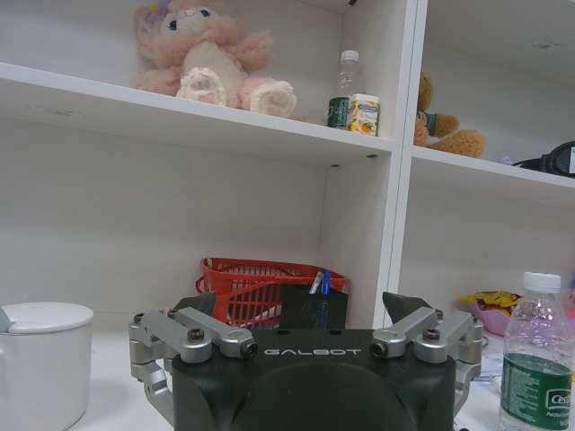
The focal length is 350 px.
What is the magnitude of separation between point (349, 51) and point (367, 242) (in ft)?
1.149

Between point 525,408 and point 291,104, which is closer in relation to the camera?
point 525,408

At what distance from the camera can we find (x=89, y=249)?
628mm

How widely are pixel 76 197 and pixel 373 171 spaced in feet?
1.702

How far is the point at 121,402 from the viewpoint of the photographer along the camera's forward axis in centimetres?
35.6

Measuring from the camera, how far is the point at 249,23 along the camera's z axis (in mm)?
706

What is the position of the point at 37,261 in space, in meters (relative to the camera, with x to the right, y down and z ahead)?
(-0.425, 0.075, 0.604)

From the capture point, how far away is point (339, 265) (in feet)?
2.191

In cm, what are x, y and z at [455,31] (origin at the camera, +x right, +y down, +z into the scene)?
(38.7, -41.9, 78.1)

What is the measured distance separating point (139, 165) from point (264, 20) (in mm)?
388

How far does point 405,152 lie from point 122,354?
50.5cm

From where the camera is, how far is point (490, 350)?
2.022 ft

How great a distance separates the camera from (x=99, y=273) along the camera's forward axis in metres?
0.633

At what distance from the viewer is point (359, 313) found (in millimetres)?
579

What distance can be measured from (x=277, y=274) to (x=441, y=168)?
1.221 feet

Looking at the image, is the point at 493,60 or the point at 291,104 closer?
the point at 291,104

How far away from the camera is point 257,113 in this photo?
47.6 centimetres

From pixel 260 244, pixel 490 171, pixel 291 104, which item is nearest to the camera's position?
pixel 291 104

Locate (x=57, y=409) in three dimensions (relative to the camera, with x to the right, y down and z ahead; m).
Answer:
(-0.189, 0.161, 0.294)

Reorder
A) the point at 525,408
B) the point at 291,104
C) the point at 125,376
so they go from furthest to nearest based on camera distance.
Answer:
the point at 291,104 > the point at 125,376 > the point at 525,408

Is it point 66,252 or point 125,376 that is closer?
point 125,376

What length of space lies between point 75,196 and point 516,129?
1.060 m

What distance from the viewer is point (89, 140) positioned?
0.624 meters
